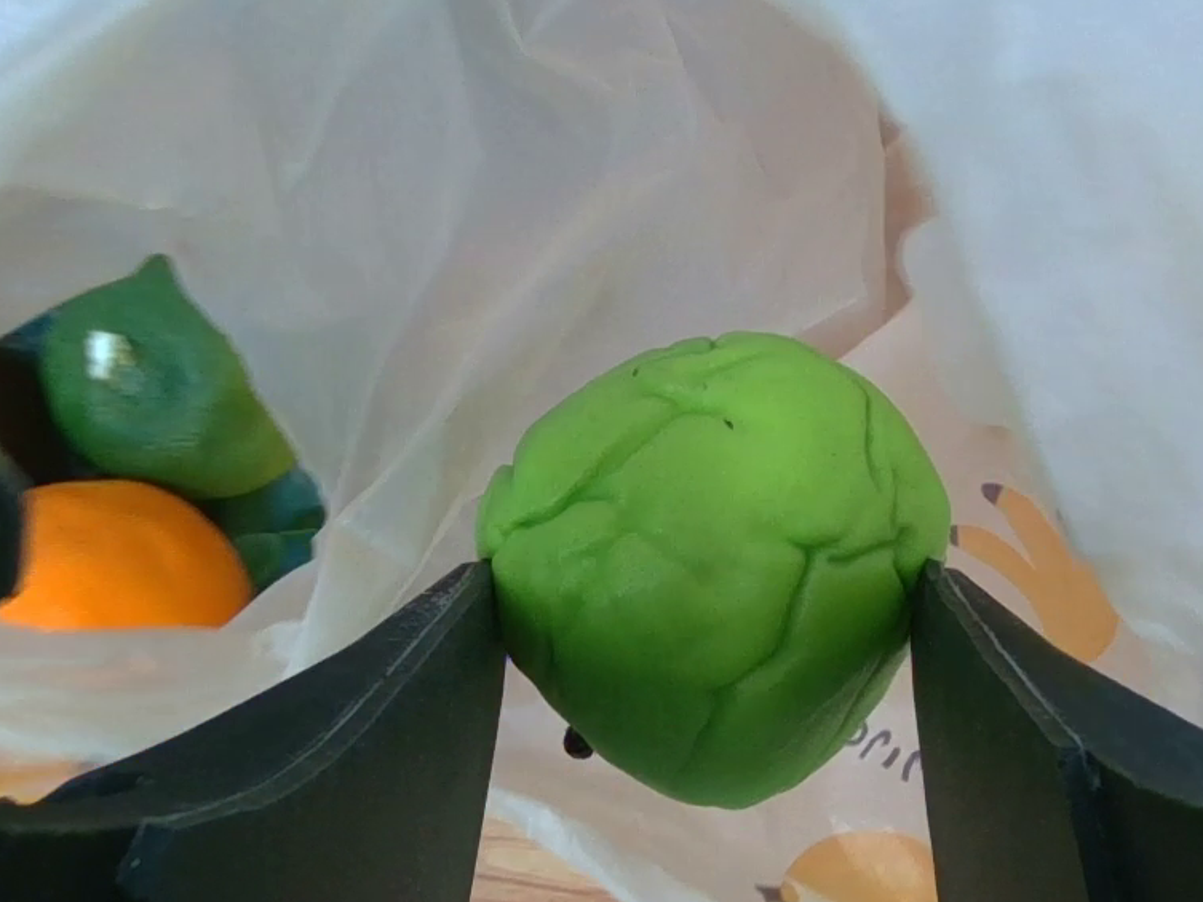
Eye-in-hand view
Input: Could you estimate how far the wrinkly green round fruit @ x=710, y=532 is from the camera?
Output: ~129 mm
Input: Teleop here, how wide is the wrinkly green round fruit @ x=710, y=532 so I can set the jaws?
Output: ~63 mm
Input: What depth does the camera see the orange @ x=128, y=567 at?
Output: ~249 mm
Input: What's the length of the vector from the orange @ x=128, y=567 to the wrinkly green round fruit @ x=710, y=532?
Output: ~185 mm
